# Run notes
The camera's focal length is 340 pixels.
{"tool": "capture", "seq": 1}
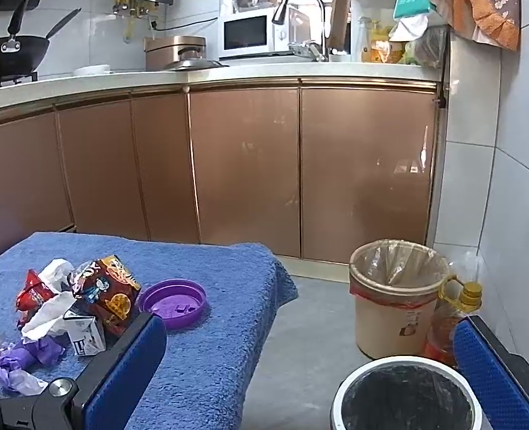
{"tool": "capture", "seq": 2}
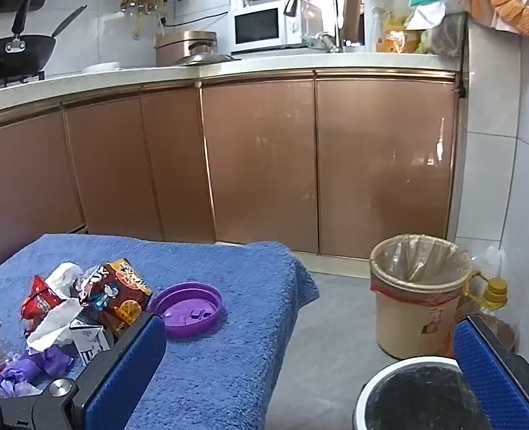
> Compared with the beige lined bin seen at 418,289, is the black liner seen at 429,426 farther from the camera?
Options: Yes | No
No
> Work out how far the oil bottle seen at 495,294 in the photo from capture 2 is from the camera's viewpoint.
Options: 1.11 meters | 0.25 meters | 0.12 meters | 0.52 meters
0.52 meters
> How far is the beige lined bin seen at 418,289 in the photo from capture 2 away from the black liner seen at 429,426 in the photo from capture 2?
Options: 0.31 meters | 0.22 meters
0.31 meters
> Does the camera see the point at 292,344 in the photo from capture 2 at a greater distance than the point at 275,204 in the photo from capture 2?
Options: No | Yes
No
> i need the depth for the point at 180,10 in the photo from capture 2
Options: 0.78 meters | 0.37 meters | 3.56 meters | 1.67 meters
1.67 meters
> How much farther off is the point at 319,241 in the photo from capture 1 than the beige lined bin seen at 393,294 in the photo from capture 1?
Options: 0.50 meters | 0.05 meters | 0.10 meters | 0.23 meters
0.50 meters
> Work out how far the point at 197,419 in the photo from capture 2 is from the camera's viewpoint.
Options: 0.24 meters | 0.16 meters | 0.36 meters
0.24 meters
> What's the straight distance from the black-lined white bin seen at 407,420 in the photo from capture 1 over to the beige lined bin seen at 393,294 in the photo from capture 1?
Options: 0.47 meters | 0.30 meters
0.30 meters
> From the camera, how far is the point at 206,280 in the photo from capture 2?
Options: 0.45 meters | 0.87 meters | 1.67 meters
0.45 meters
